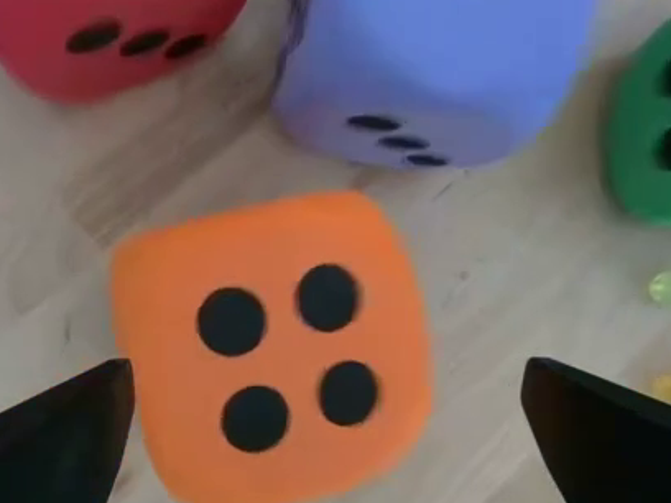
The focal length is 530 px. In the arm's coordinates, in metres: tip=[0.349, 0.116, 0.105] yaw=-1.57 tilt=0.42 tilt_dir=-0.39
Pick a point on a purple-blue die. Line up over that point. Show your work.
Purple-blue die: at (428, 74)
Spot straight below the gripper: (299, 365)
Gap right in the picture ≈ 0.034 m
Gap up in the picture ≈ 0.077 m
Picture right, in the arm's axes = (cos(yaw), sin(yaw)) = (cos(-1.57), sin(-1.57)) = (0.001, -1.000)
Picture up, in the arm's axes = (-sin(yaw), cos(yaw)) = (1.000, 0.001)
Move = gap right × picture right + gap up × picture up = 0.034 × (0.001, -1.000) + 0.077 × (1.000, 0.001) = (0.077, -0.034) m
New position = tip + move = (0.349, 0.116) + (0.077, -0.034) = (0.426, 0.082) m
Distance to move = √(0.077² + (-0.034)²) = 0.084 m
Already lined up (within 0.02 m)? 0.084 ≥ 0.02, so no
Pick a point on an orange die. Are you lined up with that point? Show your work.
Orange die: at (270, 327)
Spot straight below the gripper: (299, 365)
Gap right in the picture ≈ -0.008 m
Gap up in the picture ≈ 0.010 m
Picture right, in the arm's axes = (cos(yaw), sin(yaw)) = (cos(-1.57), sin(-1.57)) = (0.001, -1.000)
Picture up, in the arm's axes = (-sin(yaw), cos(yaw)) = (1.000, 0.001)
Move = gap right × picture right + gap up × picture up = -0.008 × (0.001, -1.000) + 0.010 × (1.000, 0.001) = (0.010, 0.008) m
New position = tip + move = (0.349, 0.116) + (0.010, 0.008) = (0.359, 0.124) m
Distance to move = √(0.010² + 0.008²) = 0.013 m
Lined up (within 0.02 m)? 0.013 < 0.02, so yes
